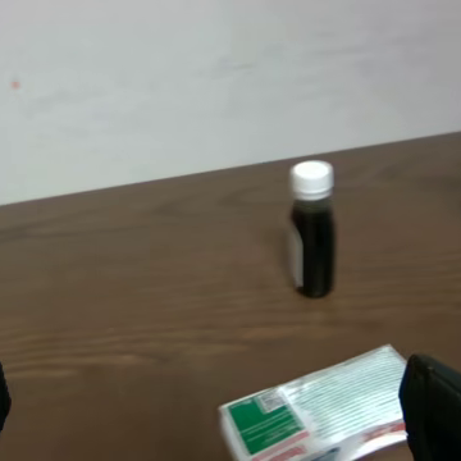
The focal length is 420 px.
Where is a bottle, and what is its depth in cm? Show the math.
Position in the image: (311, 173)
Endpoints: (291, 229), (333, 229)
Size in pixels = 333 - 291 = 42 px
Physical size ≈ 3.3 cm
Distance = focal length × physical size / size in pixels = 420 × 3.3 / 42 = 33.0 cm
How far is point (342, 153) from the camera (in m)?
0.61
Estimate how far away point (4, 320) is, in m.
0.40
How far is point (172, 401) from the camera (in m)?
0.29
